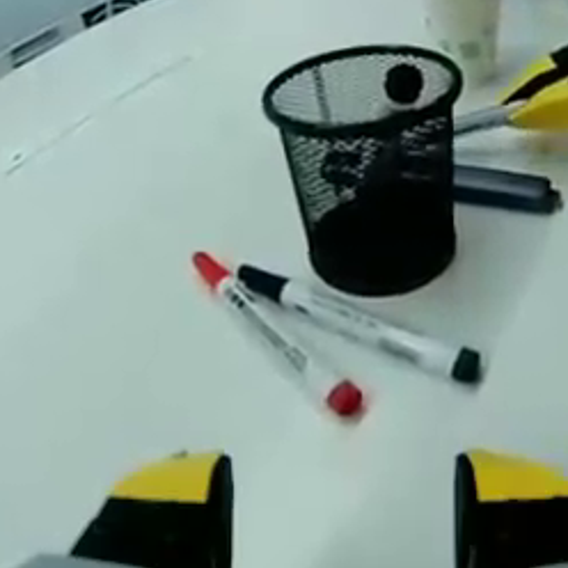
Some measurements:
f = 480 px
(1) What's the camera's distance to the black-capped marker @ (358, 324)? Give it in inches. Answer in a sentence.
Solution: The depth of the black-capped marker @ (358, 324) is 8.5 in.
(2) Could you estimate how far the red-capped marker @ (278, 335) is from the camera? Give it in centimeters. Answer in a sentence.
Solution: The red-capped marker @ (278, 335) sits 21.4 cm from the camera.
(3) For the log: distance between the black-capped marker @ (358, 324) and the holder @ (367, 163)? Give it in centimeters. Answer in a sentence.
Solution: Measured point to point, the black-capped marker @ (358, 324) and the holder @ (367, 163) are 7.4 cm apart.
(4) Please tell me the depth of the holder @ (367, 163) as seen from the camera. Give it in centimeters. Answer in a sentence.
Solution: Looking through the camera, the holder @ (367, 163) is about 19.0 cm away.
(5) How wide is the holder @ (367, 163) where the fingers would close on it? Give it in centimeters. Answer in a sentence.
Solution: The estimated width of the holder @ (367, 163) is 7.4 cm.
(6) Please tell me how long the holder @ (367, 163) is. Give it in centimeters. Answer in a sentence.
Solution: The physical length of the holder @ (367, 163) comes to roughly 12.7 cm.
